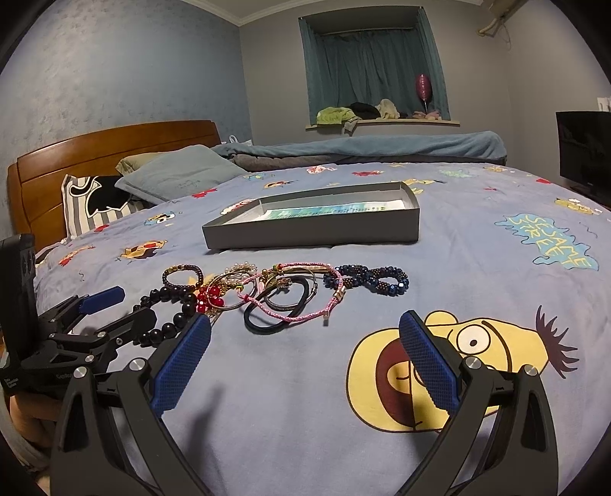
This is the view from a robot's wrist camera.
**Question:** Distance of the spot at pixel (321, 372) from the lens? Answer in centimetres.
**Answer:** 12.3 centimetres

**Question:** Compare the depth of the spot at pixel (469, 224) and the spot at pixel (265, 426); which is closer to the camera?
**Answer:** the spot at pixel (265, 426)

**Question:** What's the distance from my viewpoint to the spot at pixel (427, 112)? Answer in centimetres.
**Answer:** 216.8 centimetres

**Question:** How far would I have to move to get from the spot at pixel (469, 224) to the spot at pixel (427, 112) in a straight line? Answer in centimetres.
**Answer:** 282.3 centimetres

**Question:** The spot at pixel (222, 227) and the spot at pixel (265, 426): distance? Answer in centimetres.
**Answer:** 26.2 centimetres

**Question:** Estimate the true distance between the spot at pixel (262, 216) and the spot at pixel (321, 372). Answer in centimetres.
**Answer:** 38.1 centimetres

